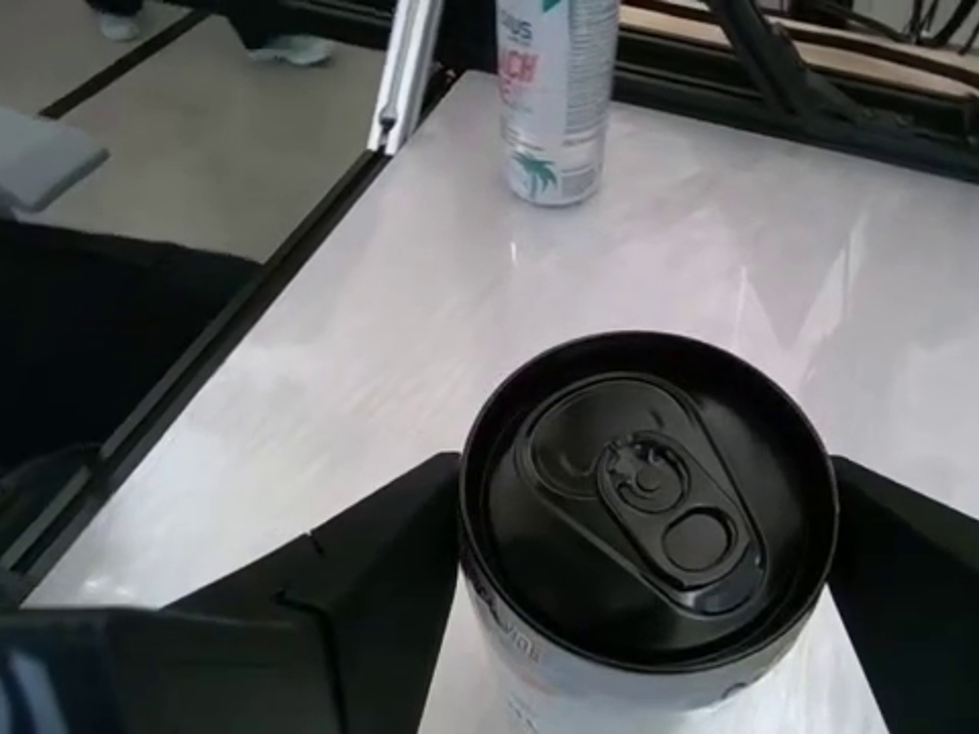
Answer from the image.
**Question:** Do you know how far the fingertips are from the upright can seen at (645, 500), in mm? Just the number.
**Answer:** 14

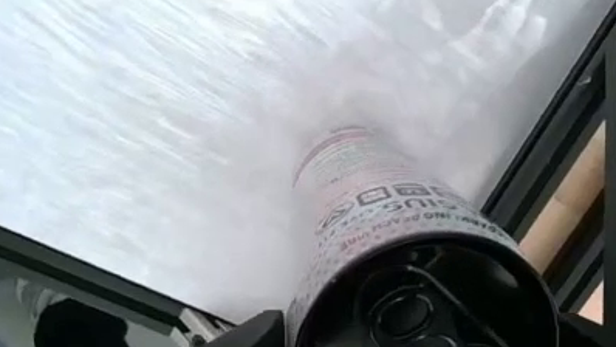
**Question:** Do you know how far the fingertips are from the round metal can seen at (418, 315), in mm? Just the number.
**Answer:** 7

